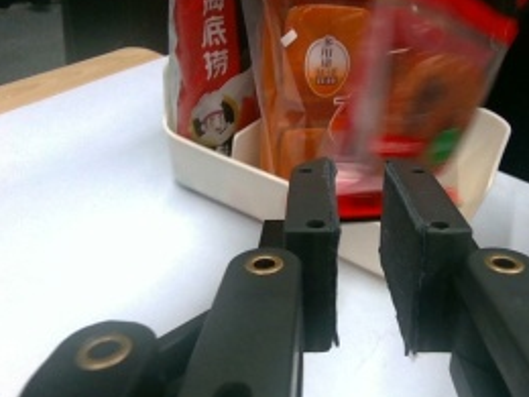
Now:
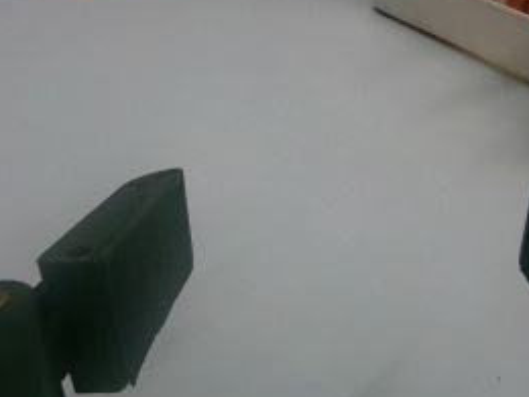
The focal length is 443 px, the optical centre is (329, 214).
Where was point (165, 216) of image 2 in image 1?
on the gripper
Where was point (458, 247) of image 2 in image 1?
out of view
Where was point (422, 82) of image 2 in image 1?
hidden
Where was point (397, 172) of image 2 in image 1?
out of view
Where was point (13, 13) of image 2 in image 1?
out of view
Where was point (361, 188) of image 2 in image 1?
out of view
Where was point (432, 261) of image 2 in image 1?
out of view
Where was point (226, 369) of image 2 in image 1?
out of view
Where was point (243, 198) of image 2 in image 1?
out of view
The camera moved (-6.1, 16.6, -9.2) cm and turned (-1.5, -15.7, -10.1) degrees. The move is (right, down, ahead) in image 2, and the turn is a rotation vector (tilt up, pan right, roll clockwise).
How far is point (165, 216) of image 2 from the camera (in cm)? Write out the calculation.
Match in image 1: it moves with the camera, so can't triangulate
Estimated depth ≈ 8.8 cm
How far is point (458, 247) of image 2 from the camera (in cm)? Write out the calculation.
Match in image 1: out of view, so can't triangulate
Estimated depth ≈ 22.6 cm
